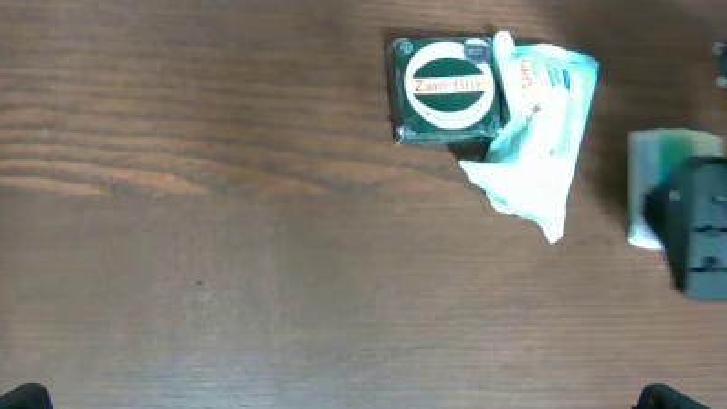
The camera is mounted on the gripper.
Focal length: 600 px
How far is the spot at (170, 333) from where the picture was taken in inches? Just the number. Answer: 13.5
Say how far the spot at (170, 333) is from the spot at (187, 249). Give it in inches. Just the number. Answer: 2.0
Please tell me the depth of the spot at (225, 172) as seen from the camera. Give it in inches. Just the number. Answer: 14.3
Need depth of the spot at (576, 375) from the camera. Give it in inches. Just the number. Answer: 14.7
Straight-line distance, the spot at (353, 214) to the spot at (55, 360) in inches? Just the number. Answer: 7.6
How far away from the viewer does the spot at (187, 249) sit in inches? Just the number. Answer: 13.9
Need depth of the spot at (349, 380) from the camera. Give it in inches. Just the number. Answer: 13.9
